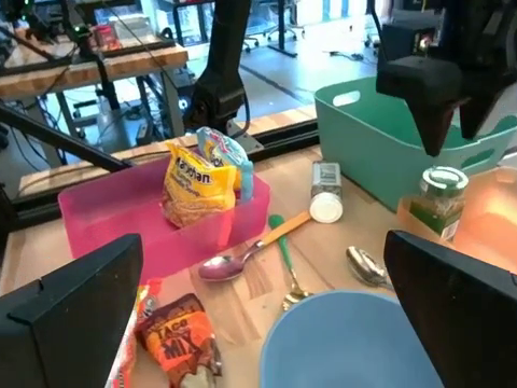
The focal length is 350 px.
* **fingertip plane to the orange snack packet seen at (177, 332):** 7.2 in
* **remaining TCP advance to the metal spoon seen at (367, 269):** 9.7 in
* **the metal spoon seen at (367, 269) sideways distance from gripper:** 5.3 in to the right
* **TCP correction for the orange snack packet seen at (177, 332):** 2.9 in to the left, 7.9 in down
